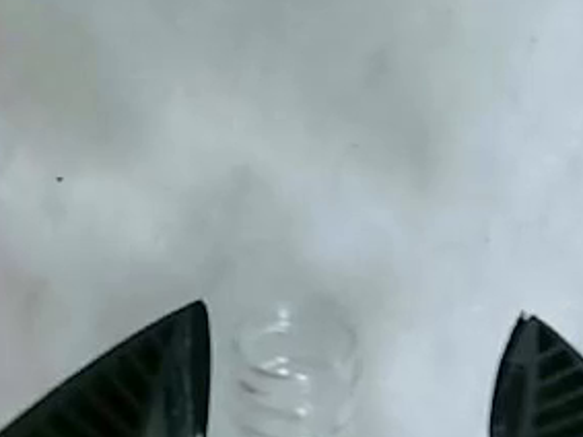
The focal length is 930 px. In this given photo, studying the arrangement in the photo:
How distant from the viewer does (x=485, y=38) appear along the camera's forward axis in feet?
0.452

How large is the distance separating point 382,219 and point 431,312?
0.020 meters

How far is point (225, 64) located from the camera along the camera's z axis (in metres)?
0.140

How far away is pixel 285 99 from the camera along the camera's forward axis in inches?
5.61

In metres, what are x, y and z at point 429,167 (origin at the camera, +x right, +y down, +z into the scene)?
(0.022, -0.008, 0.147)

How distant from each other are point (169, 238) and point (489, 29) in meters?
0.060

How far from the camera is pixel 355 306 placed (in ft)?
0.521

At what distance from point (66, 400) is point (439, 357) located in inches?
2.91

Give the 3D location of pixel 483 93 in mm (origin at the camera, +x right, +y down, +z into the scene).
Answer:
(29, -19, 142)

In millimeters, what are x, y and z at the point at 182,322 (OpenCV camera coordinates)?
(-15, 15, 131)

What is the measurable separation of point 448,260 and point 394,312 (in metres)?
0.013

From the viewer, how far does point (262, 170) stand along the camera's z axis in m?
0.148

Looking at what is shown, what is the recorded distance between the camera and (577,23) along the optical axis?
13.7 cm

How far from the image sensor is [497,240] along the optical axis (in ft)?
0.501

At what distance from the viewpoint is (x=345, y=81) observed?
141 mm

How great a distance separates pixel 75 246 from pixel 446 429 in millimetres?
75

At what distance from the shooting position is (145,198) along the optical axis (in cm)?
15.1

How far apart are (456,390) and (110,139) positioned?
0.247ft
